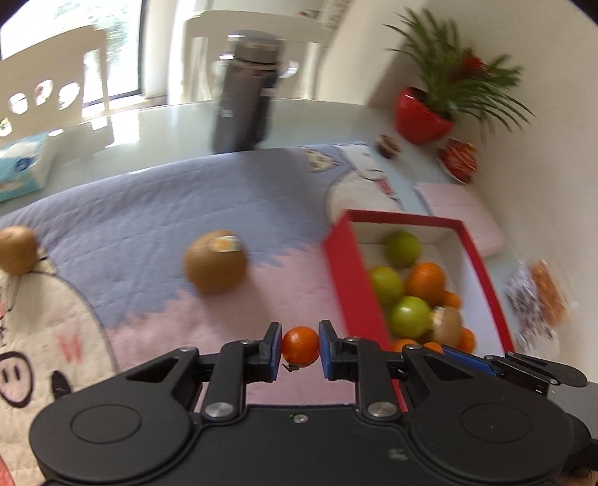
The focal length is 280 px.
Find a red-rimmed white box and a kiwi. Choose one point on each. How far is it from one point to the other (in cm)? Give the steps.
Red-rimmed white box: at (354, 248), depth ≈ 27.5 cm
Kiwi: at (215, 262), depth ≈ 24.6 cm
Offset in the image plane ≈ 13.2 cm
Depth offset = 27.5 − 24.6 = 2.9 cm
Total distance = √(offset in the image plane² + depth offset²) = √(13.2² + 2.9²) = 13.5 cm
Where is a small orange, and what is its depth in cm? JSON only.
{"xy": [302, 341], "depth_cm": 12.2}
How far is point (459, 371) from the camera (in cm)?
7.4
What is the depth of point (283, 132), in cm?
46.6
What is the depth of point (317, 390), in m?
0.256
